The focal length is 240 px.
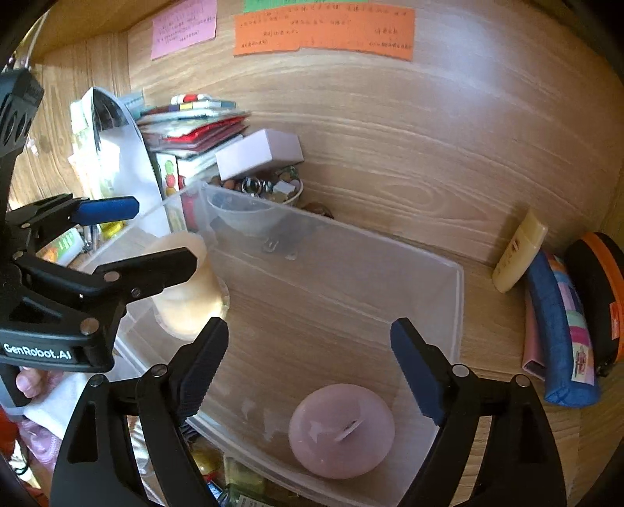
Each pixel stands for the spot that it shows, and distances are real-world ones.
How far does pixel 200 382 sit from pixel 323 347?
0.122 m

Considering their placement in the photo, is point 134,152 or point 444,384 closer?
point 444,384

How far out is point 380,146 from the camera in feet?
0.764

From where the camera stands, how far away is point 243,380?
0.158 metres

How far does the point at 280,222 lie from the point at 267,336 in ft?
0.318

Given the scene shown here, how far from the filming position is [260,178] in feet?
0.801

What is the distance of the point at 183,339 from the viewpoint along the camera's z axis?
0.574ft

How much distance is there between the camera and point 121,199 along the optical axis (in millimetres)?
138

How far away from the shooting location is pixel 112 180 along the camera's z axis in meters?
0.241

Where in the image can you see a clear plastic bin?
[460,296]

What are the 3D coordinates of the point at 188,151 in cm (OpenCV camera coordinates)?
(-12.1, -10.8, 20.3)

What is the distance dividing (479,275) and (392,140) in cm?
19.1

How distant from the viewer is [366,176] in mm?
261

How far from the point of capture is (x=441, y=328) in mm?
134

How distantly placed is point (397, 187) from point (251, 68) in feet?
0.749

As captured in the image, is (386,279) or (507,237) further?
(507,237)

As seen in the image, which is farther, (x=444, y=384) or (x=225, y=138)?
(x=225, y=138)

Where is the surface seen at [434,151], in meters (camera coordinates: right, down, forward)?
(0.132, -0.113, 0.211)

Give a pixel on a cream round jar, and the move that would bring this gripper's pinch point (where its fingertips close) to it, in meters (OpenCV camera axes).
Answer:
[187,289], offset (-0.082, -0.016, 0.016)

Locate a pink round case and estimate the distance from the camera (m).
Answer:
[341, 429], 0.095 m
